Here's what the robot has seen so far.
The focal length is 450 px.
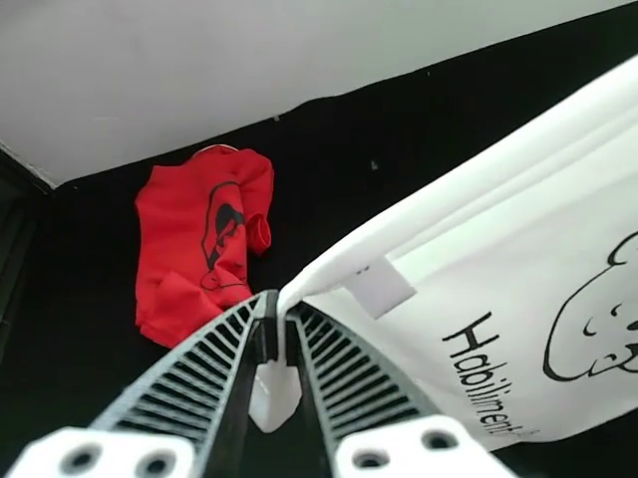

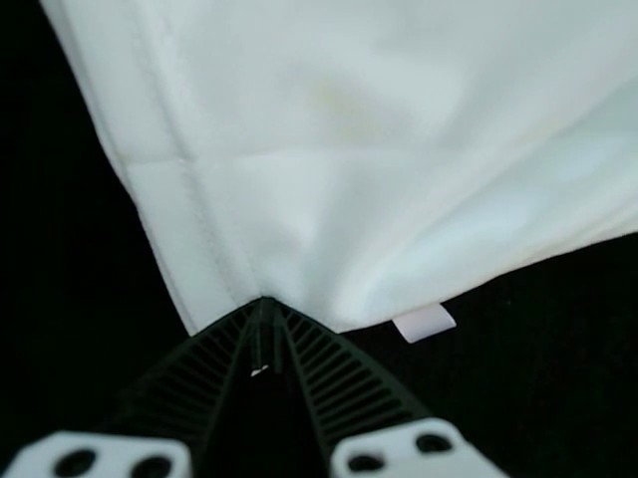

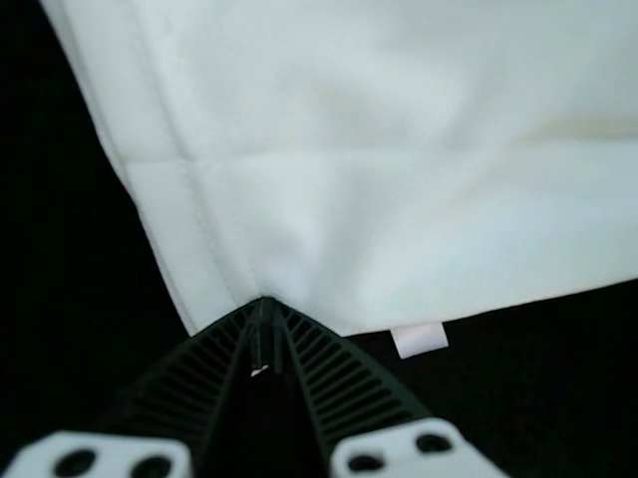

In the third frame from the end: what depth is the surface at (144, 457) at 7.1 cm
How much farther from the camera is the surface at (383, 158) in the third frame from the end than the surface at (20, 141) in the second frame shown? 38.2 cm
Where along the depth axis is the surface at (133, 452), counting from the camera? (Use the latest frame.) 7.8 cm
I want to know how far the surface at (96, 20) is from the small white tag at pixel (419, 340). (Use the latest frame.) 14.1 cm
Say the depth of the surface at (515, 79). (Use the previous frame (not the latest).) 13.9 cm
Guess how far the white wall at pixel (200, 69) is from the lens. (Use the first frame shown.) 53.6 cm
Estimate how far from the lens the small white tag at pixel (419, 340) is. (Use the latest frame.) 15.8 cm
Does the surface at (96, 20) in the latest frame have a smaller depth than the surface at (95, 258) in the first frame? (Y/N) Y
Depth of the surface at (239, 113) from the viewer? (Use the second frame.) 13.2 cm
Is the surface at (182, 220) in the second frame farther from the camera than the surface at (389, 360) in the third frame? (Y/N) N
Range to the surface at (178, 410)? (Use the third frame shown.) 9.2 cm
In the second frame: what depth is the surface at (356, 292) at 14.2 cm
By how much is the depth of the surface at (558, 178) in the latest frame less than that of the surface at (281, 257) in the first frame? 32.5 cm
